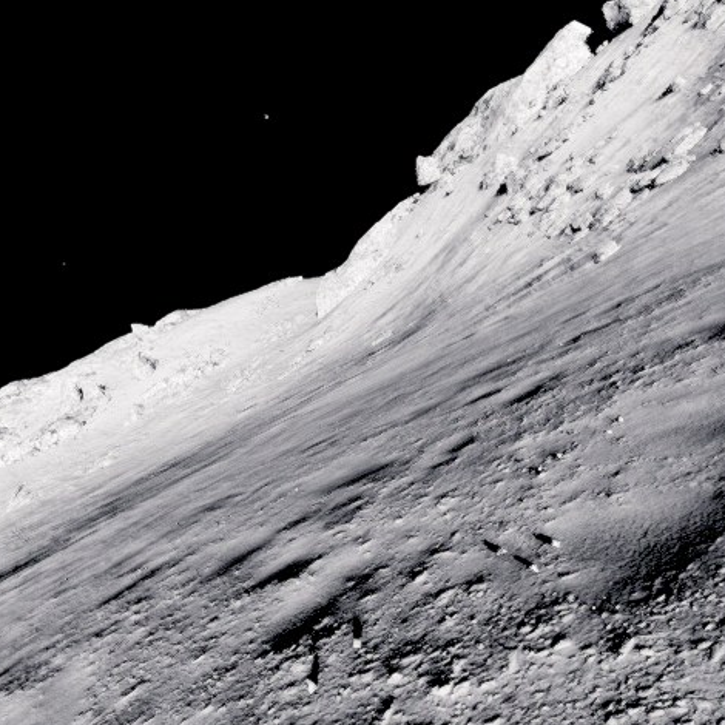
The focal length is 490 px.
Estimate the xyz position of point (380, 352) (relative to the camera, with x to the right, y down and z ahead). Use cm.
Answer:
(84, -43, 2625)

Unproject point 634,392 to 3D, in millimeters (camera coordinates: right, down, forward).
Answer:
(2454, 296, 4667)

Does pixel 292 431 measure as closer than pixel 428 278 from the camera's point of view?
Yes

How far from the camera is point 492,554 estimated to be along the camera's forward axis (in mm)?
3058

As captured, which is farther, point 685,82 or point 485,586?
point 685,82

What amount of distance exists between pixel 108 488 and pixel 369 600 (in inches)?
1277

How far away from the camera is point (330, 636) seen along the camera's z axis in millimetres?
2950

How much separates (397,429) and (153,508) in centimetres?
850

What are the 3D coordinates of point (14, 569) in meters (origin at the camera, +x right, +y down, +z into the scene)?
(-12.25, 7.32, 16.07)

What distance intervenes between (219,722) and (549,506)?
2413mm

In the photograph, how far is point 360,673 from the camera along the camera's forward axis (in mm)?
2479

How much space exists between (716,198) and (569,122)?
2104cm

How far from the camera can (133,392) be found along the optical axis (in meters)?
53.9

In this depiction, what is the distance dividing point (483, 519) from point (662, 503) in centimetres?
115

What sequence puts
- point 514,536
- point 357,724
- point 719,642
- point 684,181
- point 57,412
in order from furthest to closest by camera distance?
point 57,412, point 684,181, point 514,536, point 357,724, point 719,642

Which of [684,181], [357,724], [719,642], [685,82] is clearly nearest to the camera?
[719,642]

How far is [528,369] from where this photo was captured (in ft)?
25.4

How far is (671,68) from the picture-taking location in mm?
28034

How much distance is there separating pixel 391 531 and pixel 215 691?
5.80 ft

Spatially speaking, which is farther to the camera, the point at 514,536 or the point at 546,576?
the point at 514,536

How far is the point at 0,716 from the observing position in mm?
3972

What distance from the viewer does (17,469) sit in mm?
46964

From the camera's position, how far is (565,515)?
10.3 ft
